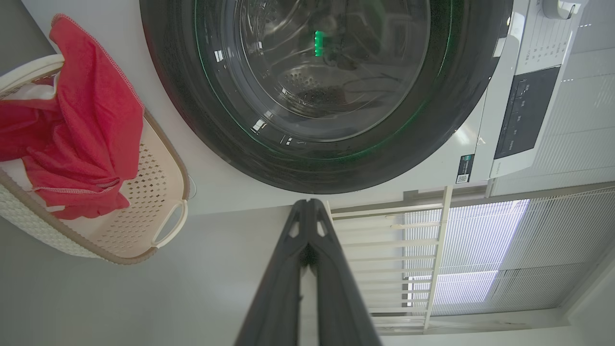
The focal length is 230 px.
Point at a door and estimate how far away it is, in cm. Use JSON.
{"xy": [308, 158], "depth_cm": 42.5}
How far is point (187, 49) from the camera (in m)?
0.330
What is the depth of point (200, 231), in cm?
73.6
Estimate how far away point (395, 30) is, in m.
0.348
